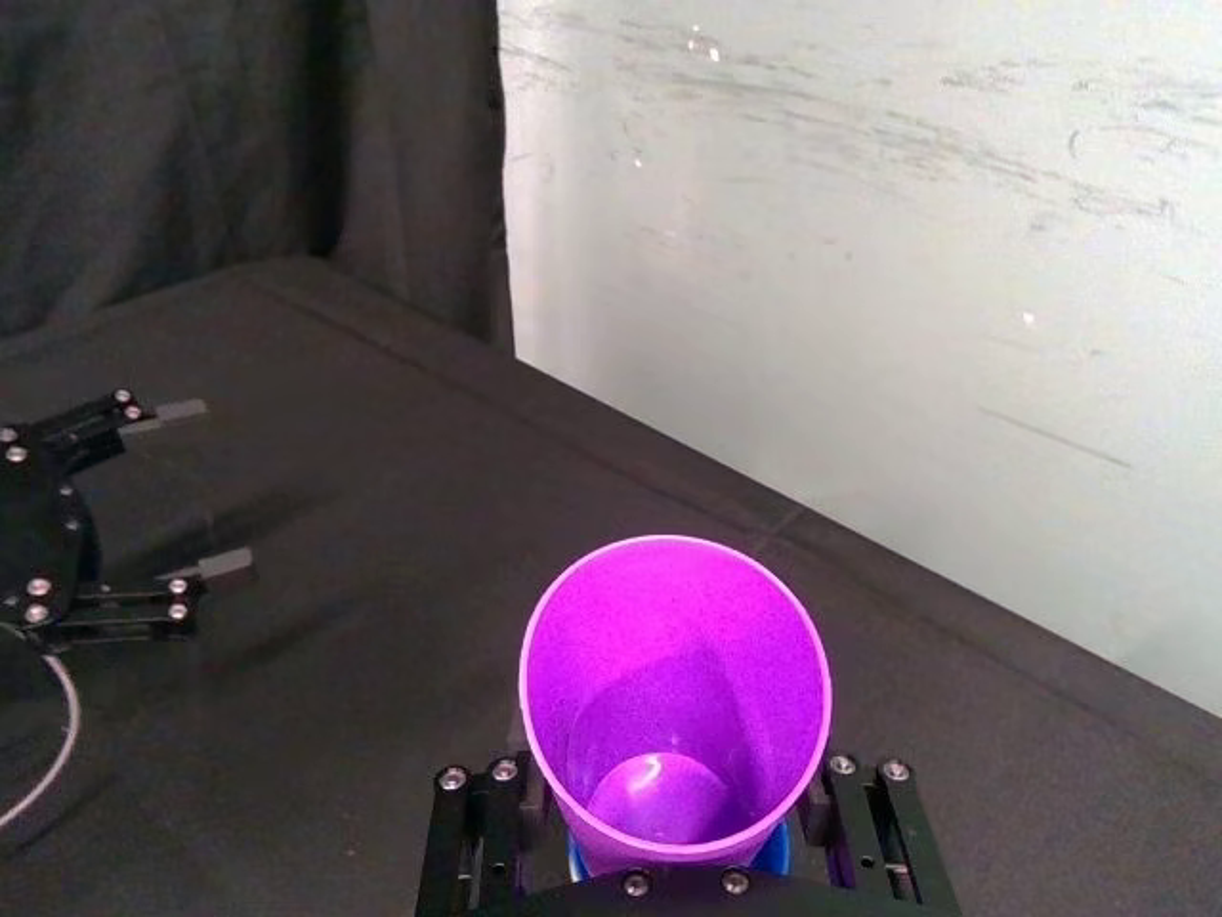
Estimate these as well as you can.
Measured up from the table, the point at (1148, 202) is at 5.6 in.
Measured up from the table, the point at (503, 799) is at 7.3 in.
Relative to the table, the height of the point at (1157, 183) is 6.1 in.
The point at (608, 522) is 0.0 in above the table.
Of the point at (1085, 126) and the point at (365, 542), the point at (365, 542) is lower.
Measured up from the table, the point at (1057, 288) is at 2.8 in.
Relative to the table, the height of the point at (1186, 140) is 7.2 in.
